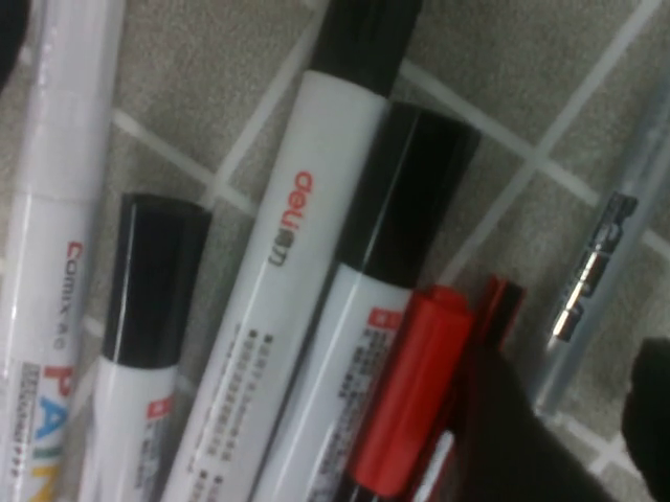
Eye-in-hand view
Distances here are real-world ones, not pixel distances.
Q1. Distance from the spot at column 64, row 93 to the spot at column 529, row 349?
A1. 9.9 cm.

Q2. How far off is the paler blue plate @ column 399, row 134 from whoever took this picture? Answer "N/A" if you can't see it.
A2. N/A

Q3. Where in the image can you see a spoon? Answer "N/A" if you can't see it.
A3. N/A

